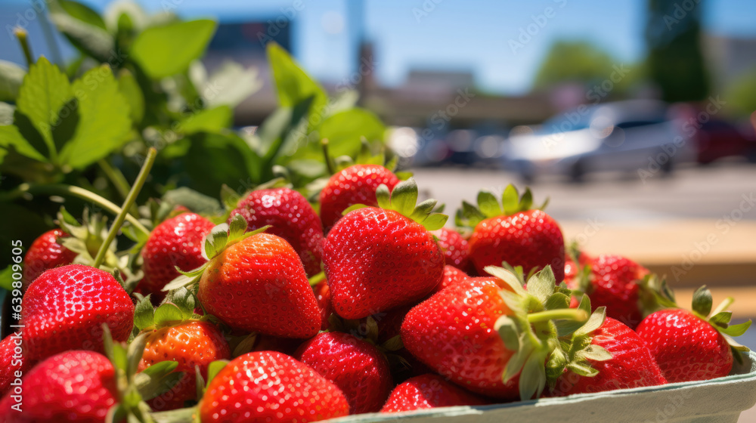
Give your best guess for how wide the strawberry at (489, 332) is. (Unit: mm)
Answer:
37 millimetres
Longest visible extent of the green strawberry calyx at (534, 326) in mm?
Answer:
34 millimetres
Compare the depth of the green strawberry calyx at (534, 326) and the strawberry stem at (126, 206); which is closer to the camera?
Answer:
The green strawberry calyx
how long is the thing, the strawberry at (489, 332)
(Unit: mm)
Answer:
52 millimetres
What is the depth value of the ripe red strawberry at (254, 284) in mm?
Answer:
225 millimetres
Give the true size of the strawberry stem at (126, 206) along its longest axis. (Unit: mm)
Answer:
45 millimetres
